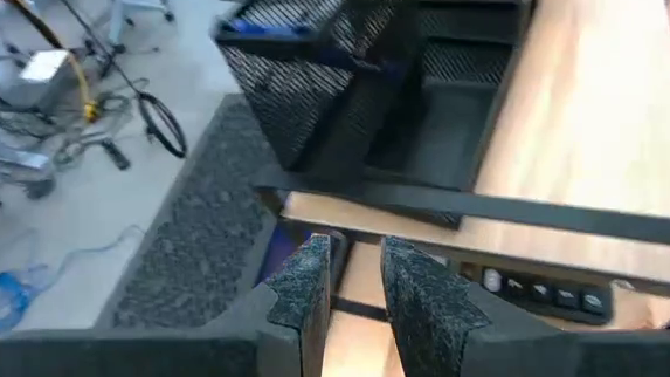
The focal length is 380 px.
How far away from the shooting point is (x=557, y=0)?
275 millimetres

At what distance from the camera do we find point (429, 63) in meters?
0.254

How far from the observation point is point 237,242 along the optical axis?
1.909 ft

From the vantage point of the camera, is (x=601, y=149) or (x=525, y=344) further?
(x=601, y=149)

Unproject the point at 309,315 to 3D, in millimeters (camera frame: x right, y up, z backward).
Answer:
(-5, -23, -70)

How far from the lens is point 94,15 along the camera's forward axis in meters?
2.597

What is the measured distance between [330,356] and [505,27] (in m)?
0.273

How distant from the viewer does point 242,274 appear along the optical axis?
547 mm

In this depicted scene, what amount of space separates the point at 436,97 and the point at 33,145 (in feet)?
8.034

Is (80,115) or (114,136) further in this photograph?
(80,115)

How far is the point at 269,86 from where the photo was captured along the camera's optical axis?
17.6 cm

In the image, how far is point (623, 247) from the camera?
16.6 cm

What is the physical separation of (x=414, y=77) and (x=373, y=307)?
18.9 cm

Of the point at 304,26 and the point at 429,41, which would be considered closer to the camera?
the point at 304,26

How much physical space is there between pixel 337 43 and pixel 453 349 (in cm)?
14.3

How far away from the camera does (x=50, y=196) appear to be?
1.680 metres

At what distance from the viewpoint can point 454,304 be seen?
0.067m

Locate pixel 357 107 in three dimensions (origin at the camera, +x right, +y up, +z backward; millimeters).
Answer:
(12, 45, -209)

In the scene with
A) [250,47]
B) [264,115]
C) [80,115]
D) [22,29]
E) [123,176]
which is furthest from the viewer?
[22,29]

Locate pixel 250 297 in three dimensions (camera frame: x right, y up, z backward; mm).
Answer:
(-15, -20, -68)

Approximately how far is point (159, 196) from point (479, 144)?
1.515 m

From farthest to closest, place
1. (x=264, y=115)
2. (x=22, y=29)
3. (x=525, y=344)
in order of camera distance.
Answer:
(x=22, y=29) > (x=264, y=115) > (x=525, y=344)
